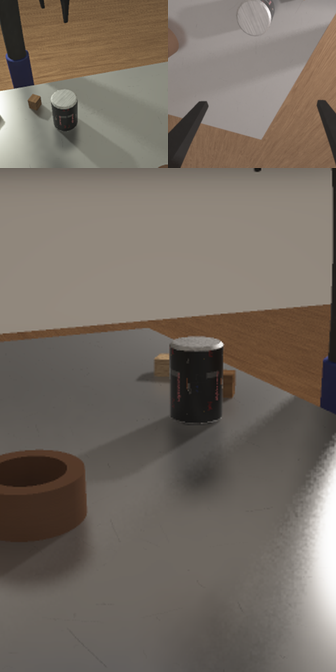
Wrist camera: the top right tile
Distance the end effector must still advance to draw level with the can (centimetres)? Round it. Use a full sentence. In the gripper's forward direction, the gap from the tips to the can measures 23 cm.
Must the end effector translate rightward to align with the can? no
